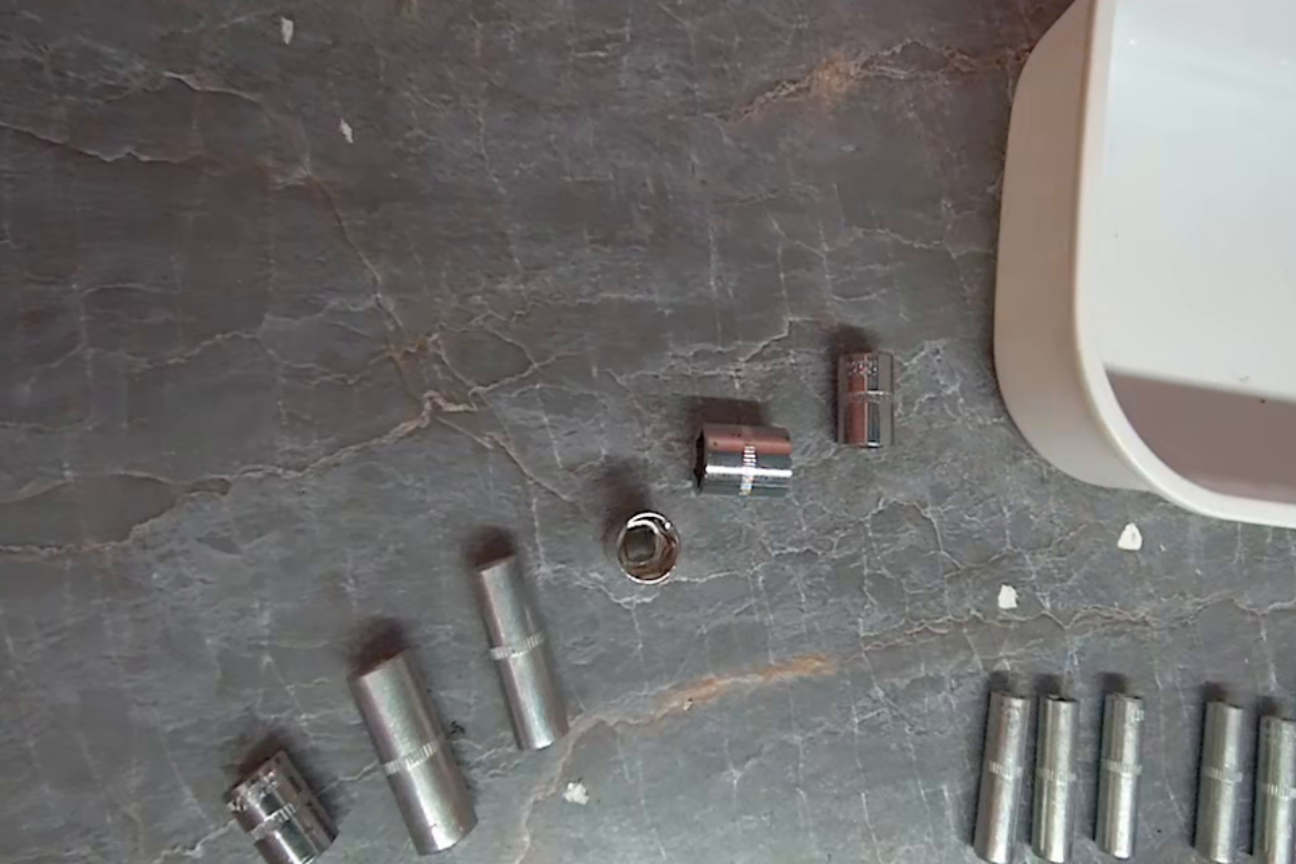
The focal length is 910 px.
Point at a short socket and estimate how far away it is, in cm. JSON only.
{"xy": [276, 806], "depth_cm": 22.5}
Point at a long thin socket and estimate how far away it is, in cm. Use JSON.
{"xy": [1228, 722], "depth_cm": 29.6}
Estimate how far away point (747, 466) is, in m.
0.253
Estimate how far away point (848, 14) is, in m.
0.284
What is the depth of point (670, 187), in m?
0.269
